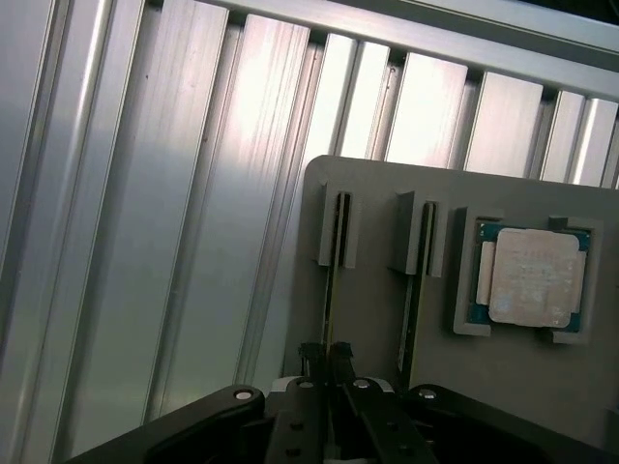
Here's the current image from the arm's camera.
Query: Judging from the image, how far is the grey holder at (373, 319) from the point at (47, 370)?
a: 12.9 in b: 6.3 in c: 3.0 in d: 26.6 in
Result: b
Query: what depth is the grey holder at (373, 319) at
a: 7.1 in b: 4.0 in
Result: a
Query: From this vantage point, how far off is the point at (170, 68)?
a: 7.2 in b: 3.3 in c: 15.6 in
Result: a
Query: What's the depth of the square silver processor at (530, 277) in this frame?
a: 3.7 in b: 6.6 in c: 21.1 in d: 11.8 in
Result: b
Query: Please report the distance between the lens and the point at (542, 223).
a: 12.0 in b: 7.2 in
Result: b
